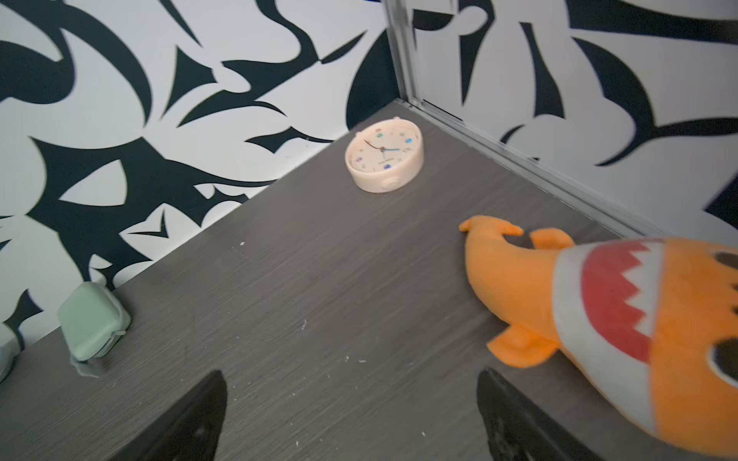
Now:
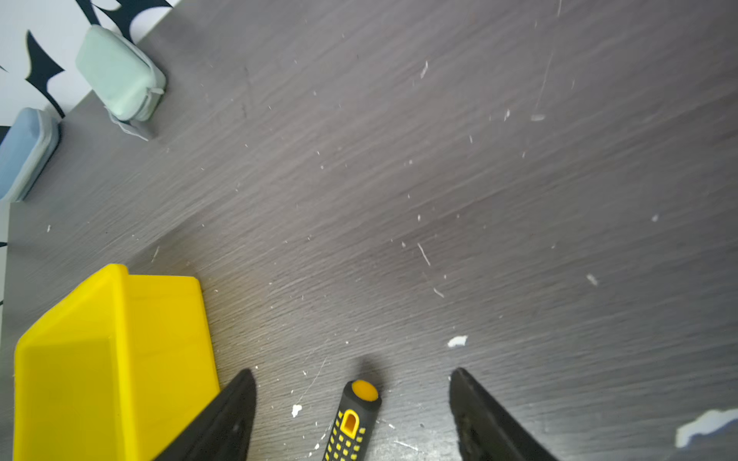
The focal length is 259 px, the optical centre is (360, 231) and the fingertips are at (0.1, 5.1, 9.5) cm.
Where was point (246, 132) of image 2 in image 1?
[184, 368]
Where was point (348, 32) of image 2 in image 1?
[263, 295]
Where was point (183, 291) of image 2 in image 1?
out of view
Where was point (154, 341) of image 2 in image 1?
out of view
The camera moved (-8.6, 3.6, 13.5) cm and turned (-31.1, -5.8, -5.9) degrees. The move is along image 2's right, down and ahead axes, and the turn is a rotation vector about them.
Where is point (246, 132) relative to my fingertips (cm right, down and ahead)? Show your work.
Same point in image 1: (184, 368)
Lens distortion: small, but non-square pixels can throw off triangulation
Depth by eye ≈ 26.9 cm
Right of the camera ≈ -11.8 cm
Down from the camera ≈ -9.6 cm
From the fingertips = (right, down, depth) - fingertips = (-11.8, -9.6, 26.9) - (0.1, 5.1, 9.5) = (-11.9, -14.7, 17.4) cm
Would the fingertips close on that exact spot? no
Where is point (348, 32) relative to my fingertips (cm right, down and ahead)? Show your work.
Same point in image 1: (263, 295)
Lens distortion: small, but non-square pixels can throw off triangulation
Depth by eye ≈ 23.4 cm
Right of the camera ≈ -1.1 cm
Down from the camera ≈ -16.8 cm
From the fingertips = (right, down, depth) - fingertips = (-1.1, -16.8, 23.4) - (0.1, 5.1, 9.5) = (-1.2, -21.9, 13.9) cm
Would the fingertips close on that exact spot? no
